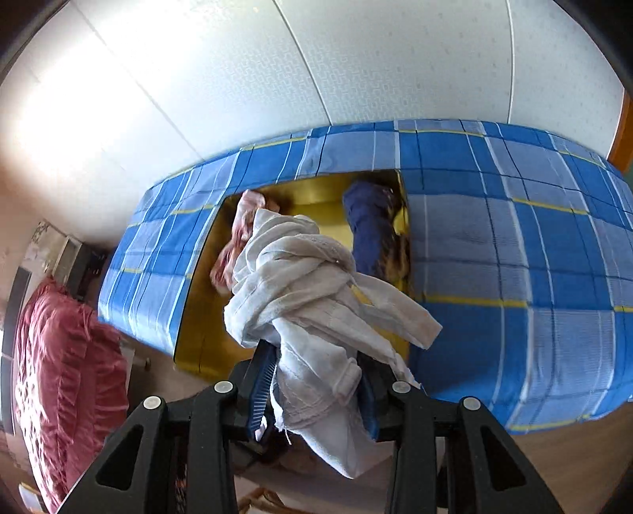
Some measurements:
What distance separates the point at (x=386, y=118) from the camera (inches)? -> I'd estimate 15.8 in.
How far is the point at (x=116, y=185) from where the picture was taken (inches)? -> It's roughly 29.8 in from the lens.
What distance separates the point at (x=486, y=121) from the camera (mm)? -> Close to 317 mm.
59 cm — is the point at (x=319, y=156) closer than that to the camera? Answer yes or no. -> Yes
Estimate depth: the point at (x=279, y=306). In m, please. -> Approximately 0.100 m.
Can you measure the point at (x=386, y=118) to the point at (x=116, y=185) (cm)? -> About 107.6 cm.
